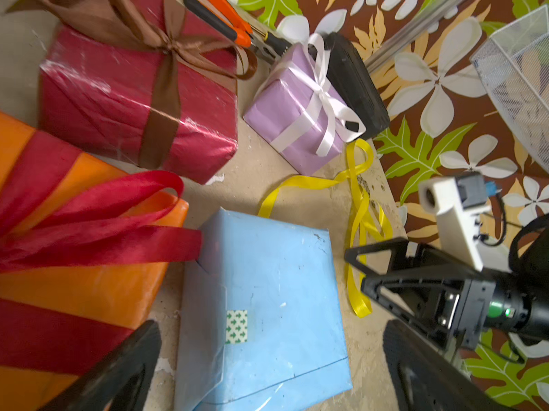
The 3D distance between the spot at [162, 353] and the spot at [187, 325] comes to 3.3 cm.
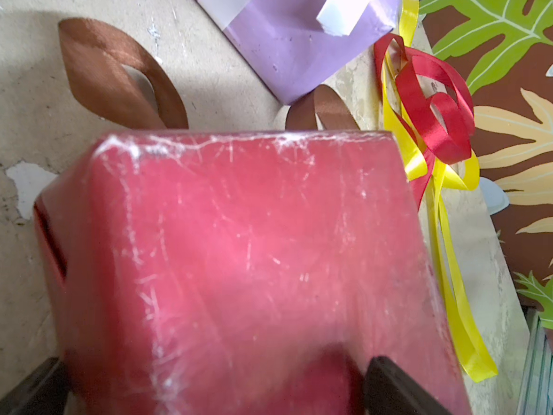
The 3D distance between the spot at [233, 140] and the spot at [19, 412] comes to 7.9 cm.
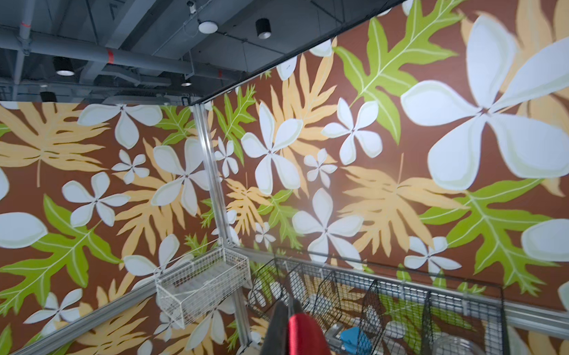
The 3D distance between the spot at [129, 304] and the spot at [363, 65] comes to 85.1 cm.
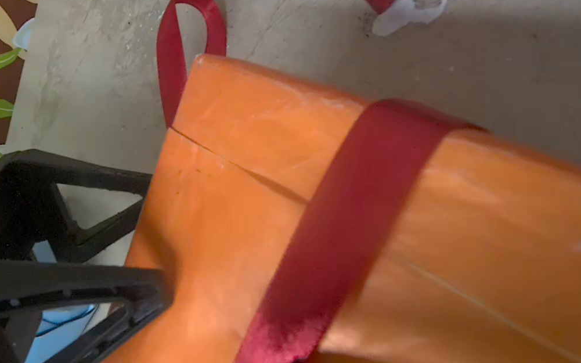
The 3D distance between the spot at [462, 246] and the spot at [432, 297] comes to 1.1 cm.
